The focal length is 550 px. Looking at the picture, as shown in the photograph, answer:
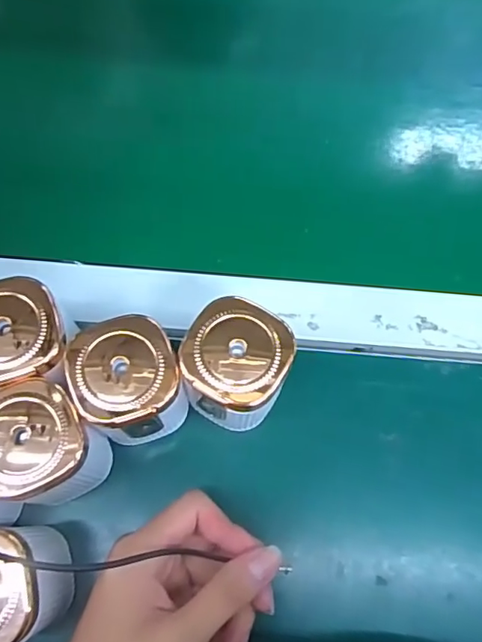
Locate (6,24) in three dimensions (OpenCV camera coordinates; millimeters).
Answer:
(-270, -339, 661)

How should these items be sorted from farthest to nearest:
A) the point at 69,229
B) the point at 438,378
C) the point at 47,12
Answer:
the point at 69,229
the point at 47,12
the point at 438,378

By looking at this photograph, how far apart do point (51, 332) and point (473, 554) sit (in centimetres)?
27.0

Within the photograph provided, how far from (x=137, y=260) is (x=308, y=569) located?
2.643 feet

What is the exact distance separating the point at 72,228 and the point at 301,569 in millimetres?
853

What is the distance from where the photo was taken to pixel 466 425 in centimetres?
34.3

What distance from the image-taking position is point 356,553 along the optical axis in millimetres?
313

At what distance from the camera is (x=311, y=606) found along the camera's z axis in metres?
0.302

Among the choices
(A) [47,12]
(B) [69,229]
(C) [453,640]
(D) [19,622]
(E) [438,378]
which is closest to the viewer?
(D) [19,622]

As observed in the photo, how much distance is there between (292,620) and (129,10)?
2.217ft

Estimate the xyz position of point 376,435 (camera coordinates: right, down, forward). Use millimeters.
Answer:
(84, 72, 337)

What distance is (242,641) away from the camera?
26.6 cm

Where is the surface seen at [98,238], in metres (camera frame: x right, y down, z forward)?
(-0.265, -0.151, 1.036)

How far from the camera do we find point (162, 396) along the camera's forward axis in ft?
0.892

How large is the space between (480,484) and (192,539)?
0.182 meters

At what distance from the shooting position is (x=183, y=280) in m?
0.364

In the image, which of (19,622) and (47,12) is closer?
(19,622)

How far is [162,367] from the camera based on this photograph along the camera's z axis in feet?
0.903

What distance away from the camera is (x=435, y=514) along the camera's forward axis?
32.3cm

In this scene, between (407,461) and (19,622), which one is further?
(407,461)

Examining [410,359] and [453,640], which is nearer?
[453,640]

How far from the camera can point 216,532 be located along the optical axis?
270 mm

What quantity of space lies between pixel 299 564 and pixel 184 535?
0.286 ft
